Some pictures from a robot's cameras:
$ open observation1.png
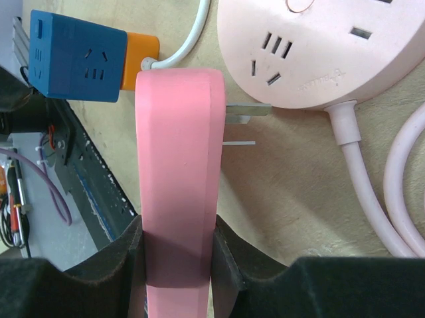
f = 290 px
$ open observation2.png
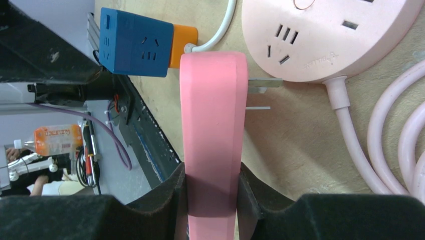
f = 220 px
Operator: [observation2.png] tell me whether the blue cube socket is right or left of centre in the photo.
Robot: left
